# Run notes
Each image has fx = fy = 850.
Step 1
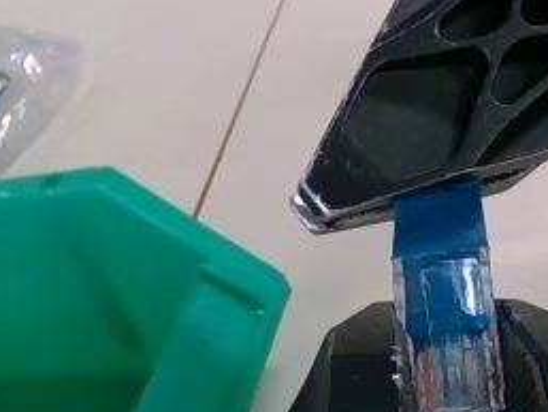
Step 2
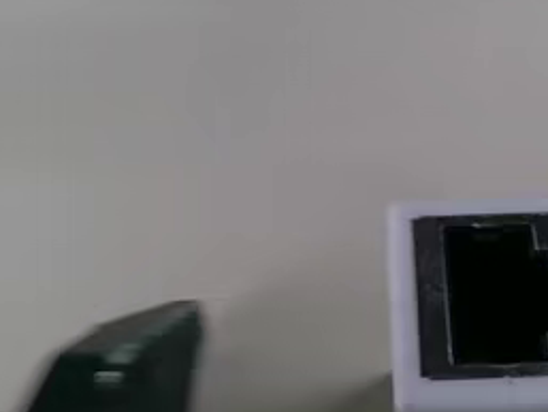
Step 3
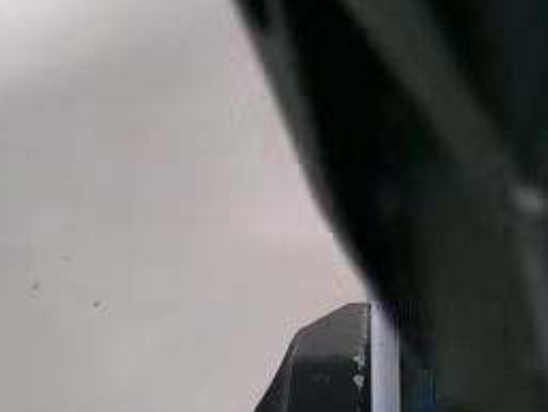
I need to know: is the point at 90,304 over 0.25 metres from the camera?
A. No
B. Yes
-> A
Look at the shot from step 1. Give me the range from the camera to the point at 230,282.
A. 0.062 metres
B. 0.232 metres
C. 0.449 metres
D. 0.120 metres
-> B
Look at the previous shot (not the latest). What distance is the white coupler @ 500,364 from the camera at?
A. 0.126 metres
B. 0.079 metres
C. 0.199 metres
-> B
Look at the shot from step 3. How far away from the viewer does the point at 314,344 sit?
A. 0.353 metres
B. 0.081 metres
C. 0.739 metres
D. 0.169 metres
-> B
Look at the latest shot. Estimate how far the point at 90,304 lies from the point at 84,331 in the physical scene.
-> 0.004 metres.
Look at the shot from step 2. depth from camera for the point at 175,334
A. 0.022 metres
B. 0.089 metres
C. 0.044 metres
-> B
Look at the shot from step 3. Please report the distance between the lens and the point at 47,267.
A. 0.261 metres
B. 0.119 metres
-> B
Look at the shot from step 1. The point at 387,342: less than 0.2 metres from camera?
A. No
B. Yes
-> B
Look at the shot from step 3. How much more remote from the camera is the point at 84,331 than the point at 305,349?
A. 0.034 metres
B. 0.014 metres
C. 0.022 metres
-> A
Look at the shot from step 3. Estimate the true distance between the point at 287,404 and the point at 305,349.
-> 0.008 metres.
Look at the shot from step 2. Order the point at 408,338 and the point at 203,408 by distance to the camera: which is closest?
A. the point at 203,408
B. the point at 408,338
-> B
